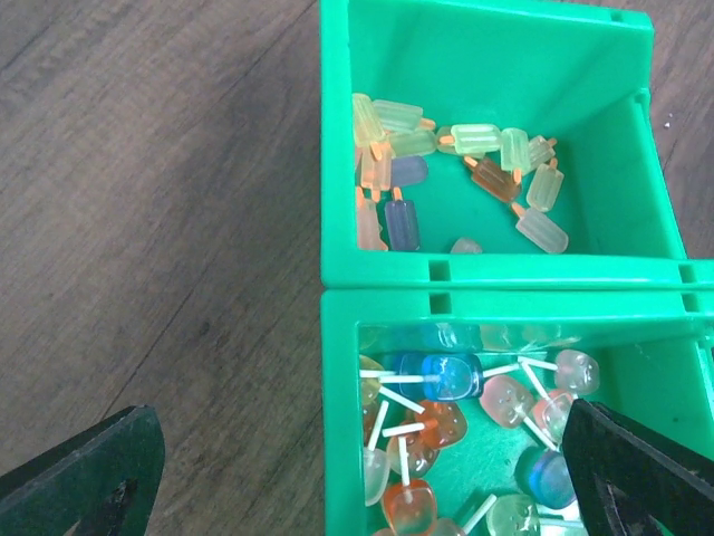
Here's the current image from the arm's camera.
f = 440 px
Report the depth value at the surface at [460, 57]. In metres, please. A rough figure will do.
0.19m.

Tell me the distance between the camera and the surface at [675, 51]. In metres, please. A rough figure will do.
0.30m.

What's the distance to the surface at [501, 383] from the camera position, in metres? A rough figure will do.
0.20m.

Distance of the surface at [300, 166] from the lens, in metres? A rough figure will do.
0.22m.

If I'm looking through this camera, how far away is the surface at [619, 308], in metres? A rough figure will do.
0.14m.

How far from the camera would you say the surface at [462, 193] is, in metres? A rough figure will do.
0.23m.

Estimate depth: the surface at [414, 187]. In metres, please. A rough figure will do.
0.23m.

How distant is the surface at [300, 166] from the surface at [462, 193], in metres? A rough figure will do.
0.09m.

